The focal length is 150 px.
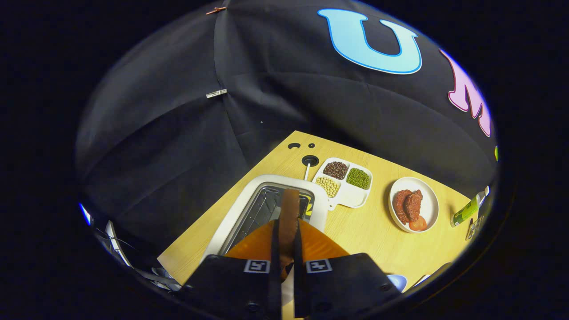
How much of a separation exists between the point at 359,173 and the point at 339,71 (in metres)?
0.37

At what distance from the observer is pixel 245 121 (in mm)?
727

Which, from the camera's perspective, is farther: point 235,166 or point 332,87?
point 235,166

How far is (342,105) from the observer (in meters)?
0.44

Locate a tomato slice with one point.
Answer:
(418, 223)

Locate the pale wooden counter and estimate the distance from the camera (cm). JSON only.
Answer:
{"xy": [368, 231], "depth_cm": 27.5}

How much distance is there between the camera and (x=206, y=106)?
552 millimetres

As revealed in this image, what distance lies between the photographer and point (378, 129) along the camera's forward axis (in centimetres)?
42.5

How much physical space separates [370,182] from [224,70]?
0.79m

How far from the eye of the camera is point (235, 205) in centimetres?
18.4

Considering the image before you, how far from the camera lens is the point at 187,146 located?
1.843ft

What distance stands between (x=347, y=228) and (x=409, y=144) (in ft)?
1.29

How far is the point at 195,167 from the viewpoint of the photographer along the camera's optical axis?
2.084 ft

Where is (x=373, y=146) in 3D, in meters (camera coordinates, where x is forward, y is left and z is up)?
(0.485, -0.323, 0.085)

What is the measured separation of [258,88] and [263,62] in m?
0.15

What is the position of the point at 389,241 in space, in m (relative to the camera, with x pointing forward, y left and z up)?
(0.242, -0.244, -0.209)

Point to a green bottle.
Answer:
(466, 213)

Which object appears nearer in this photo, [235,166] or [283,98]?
[283,98]

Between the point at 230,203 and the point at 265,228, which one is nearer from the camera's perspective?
the point at 265,228

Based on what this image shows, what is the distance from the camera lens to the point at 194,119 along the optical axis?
53.8 centimetres
